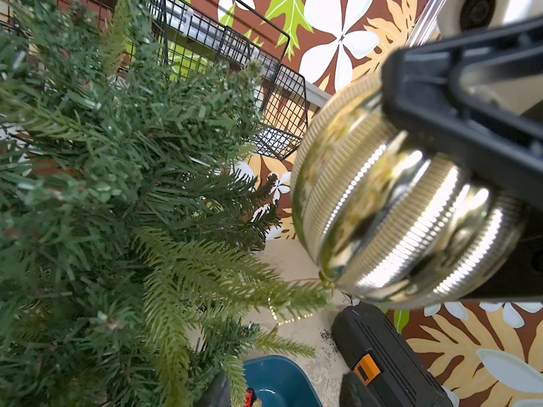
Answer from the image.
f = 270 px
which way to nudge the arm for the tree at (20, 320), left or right left
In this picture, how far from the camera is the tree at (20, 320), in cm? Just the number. 12.8
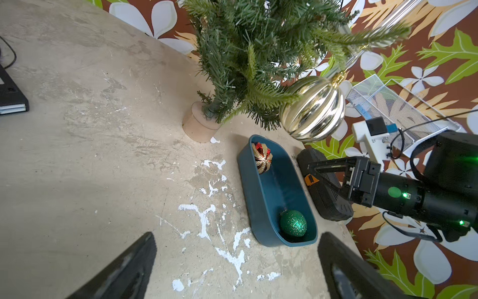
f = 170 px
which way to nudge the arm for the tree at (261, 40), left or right right
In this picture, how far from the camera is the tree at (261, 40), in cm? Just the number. 18.4
